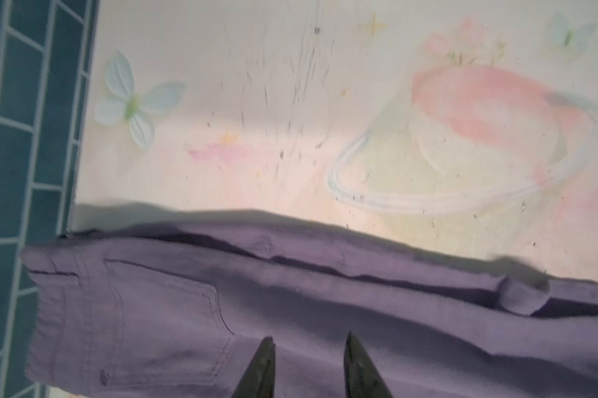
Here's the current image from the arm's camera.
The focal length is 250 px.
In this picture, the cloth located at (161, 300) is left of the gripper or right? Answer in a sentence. The cloth located at (161, 300) lies to the gripper's left.
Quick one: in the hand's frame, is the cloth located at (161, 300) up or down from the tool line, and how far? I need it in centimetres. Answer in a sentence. The TCP, moving up or down in gripper coordinates to center on the cloth located at (161, 300), needs to go 10.7 centimetres down.
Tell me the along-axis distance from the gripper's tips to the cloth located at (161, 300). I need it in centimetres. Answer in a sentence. Counting only the direction the gripper points, the cloth located at (161, 300) is ahead of the jaw tips by 12.3 centimetres.
